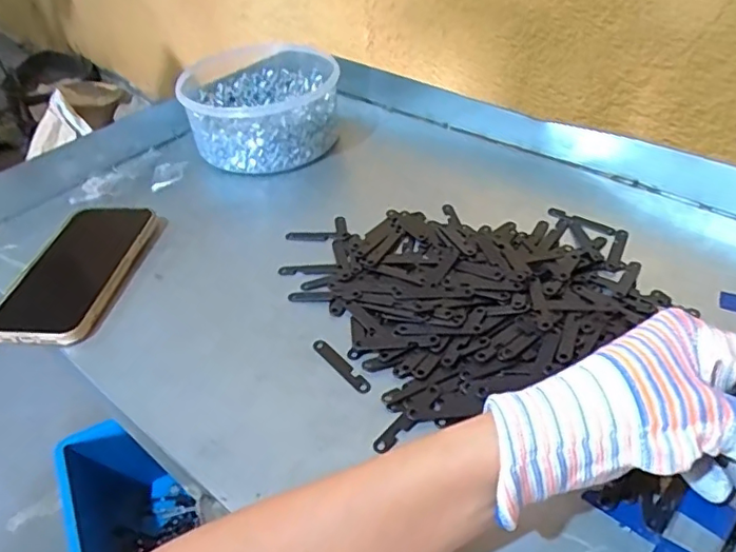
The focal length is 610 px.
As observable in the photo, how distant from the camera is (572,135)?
0.517 metres

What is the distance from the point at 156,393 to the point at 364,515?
182mm

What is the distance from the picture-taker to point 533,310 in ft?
1.233

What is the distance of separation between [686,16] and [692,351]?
41.55 inches

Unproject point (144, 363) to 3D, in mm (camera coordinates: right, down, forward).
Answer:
(-141, 56, 383)

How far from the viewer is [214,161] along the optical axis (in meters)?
0.560

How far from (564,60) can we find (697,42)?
0.841 ft

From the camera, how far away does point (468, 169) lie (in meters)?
0.537

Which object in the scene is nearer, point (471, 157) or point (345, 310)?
point (345, 310)

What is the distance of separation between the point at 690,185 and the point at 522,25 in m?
0.938

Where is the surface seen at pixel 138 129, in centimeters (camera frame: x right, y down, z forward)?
(-23.3, -14.9, 61.6)

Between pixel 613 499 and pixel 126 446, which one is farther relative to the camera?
pixel 126 446

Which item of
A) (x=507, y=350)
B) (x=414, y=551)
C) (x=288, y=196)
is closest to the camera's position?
(x=414, y=551)

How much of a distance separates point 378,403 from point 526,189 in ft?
0.809

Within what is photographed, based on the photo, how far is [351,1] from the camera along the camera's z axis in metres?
1.537

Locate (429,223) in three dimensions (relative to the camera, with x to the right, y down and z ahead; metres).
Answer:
(0.048, -0.040, 0.469)

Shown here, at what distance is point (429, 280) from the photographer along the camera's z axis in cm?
40.8

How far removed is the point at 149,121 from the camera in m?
0.615

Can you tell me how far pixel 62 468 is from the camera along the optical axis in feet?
3.745

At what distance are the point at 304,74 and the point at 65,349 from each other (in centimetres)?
36.2

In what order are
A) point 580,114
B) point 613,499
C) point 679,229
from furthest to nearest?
1. point 580,114
2. point 679,229
3. point 613,499

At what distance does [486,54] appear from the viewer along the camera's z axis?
1.384 meters
